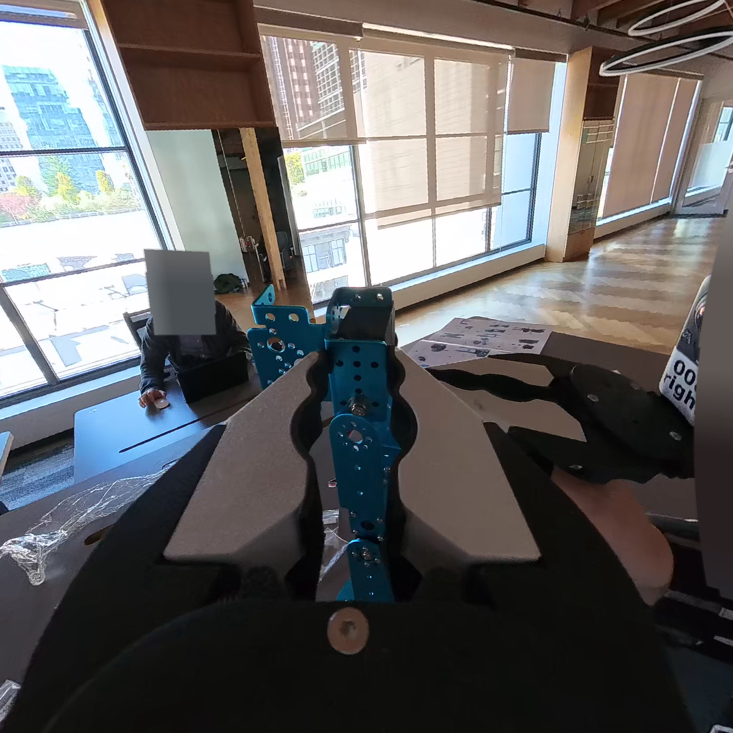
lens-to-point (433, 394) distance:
0.11 meters
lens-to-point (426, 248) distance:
5.04 meters
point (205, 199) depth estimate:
2.66 meters
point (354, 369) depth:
0.14 meters
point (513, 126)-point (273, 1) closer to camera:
Point (273, 1)
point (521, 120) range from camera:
5.22 meters
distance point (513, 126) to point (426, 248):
2.10 meters
